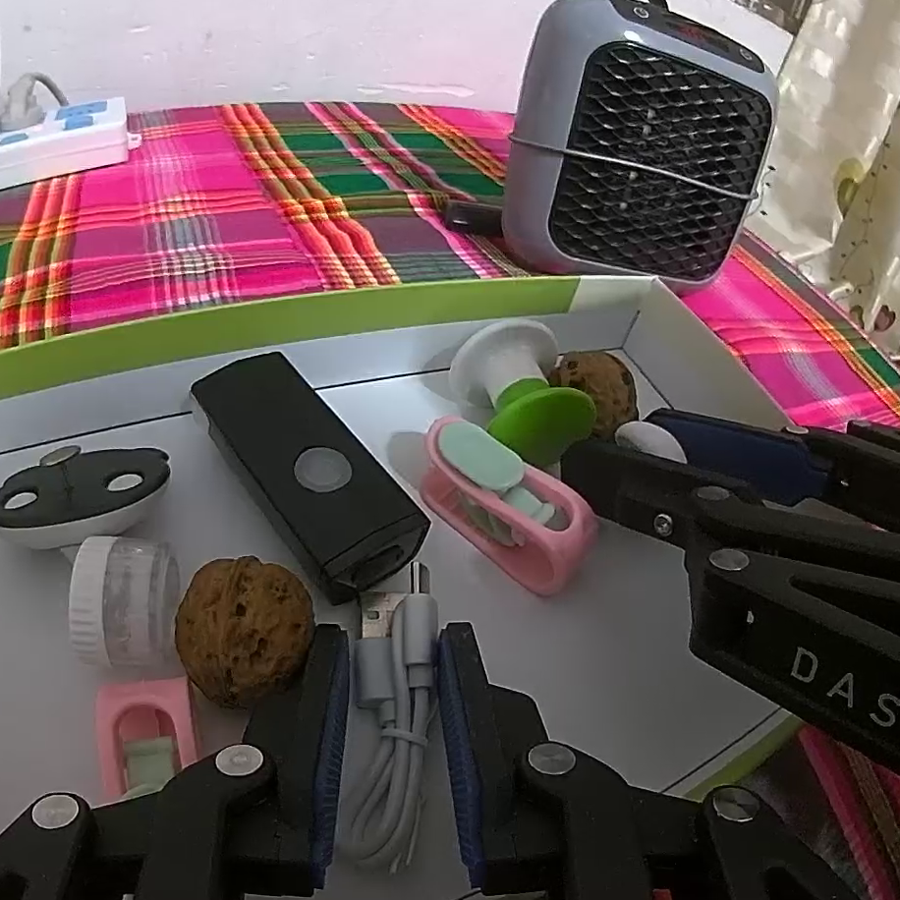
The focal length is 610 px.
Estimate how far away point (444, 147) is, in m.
0.359
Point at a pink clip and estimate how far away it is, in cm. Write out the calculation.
Position in the image: (546, 555)
Edge pixels: (427, 457), (582, 560)
Apparent span = sqrt((582 - 427)^2 + (560 - 457)^2) = 186 px
Real span ≈ 4.5 cm
Depth = focal length * real span / apparent span = 610 * 4.5 / 186 = 14.8 cm
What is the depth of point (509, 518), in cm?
13.7
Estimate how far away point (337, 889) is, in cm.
9.7
